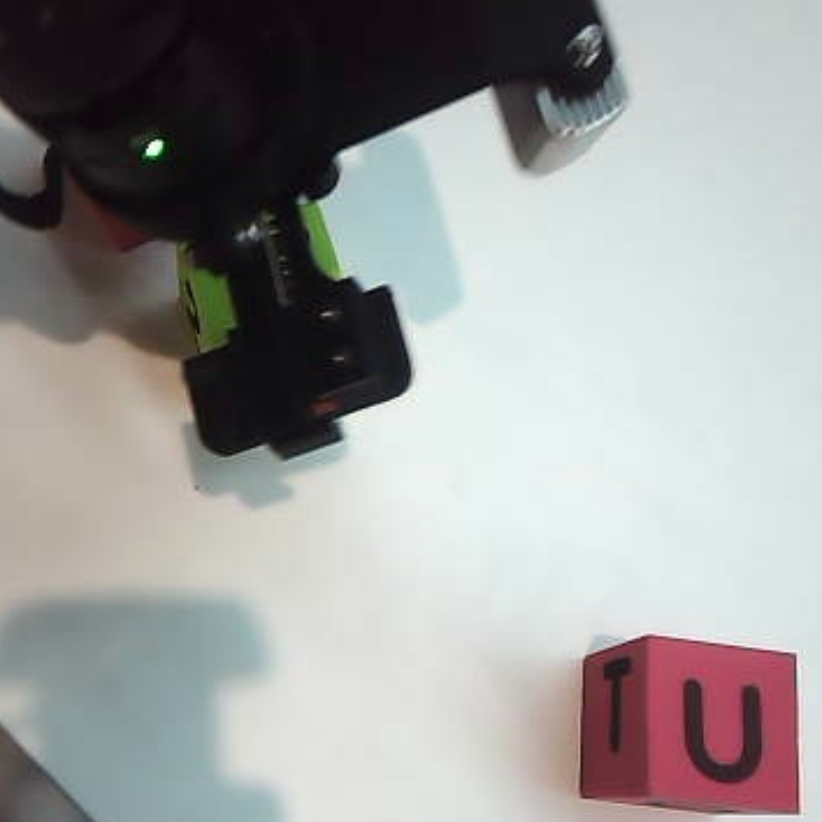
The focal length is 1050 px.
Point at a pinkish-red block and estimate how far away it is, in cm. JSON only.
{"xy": [686, 718], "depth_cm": 33.1}
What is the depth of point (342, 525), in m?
0.390
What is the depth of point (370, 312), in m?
0.262
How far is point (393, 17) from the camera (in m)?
0.236
